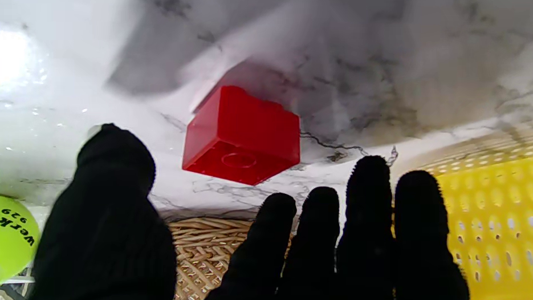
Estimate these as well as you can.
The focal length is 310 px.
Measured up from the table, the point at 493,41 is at 0.0 cm.
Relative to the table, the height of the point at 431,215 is 3.9 cm.
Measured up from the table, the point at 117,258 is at 5.9 cm.
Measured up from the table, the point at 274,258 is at 5.2 cm.
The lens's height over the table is 6.6 cm.
